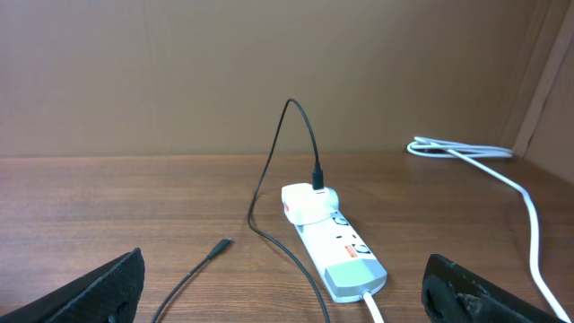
farther-by the spot at (47,152) vs the spot at (26,224) (mm): 214
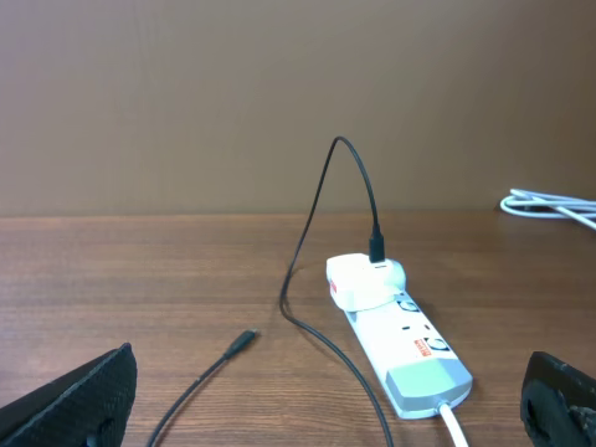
farther-by the spot at (256,204) vs the spot at (380,80) (mm): 88
